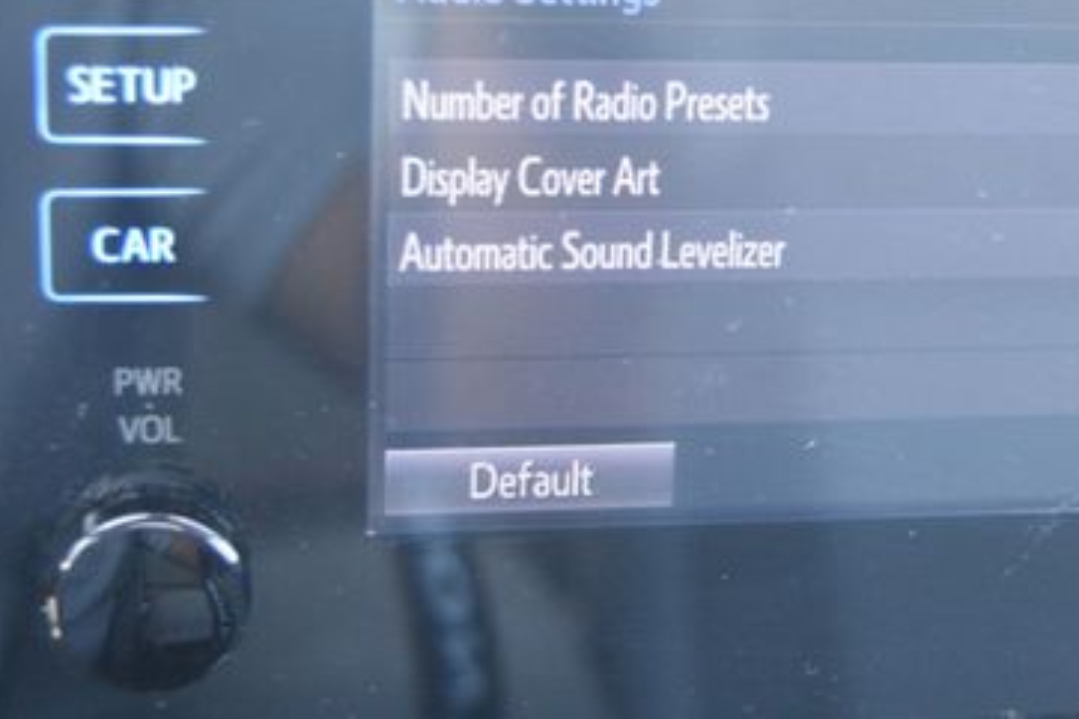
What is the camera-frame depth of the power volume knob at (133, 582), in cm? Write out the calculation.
Edges: (146, 474), (146, 691)
Physical size across the view ≈ 2.5 cm
Size in the image = 691 − 474 = 217 px
Focal length ≈ 2630 px
Depth = focal length × physical size ÷ size in the image = 2630 × 2.5 ÷ 217 = 30.3 cm
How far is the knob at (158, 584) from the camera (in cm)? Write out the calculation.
Edges: (145, 479), (145, 691)
Physical size across the view ≈ 2.5 cm
Size in the image = 691 − 479 = 212 px
Depth = focal length × physical size ÷ size in the image = 2630 × 2.5 ÷ 212 = 31.0 cm
